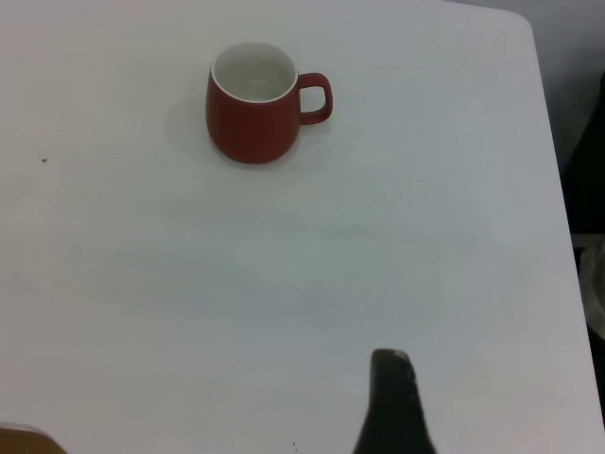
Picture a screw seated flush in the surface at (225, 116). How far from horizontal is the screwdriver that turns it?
About 6 deg
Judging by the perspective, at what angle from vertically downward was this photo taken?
About 31 deg
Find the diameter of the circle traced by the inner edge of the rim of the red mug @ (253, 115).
About 7 centimetres
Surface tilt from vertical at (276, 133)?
About 4 deg
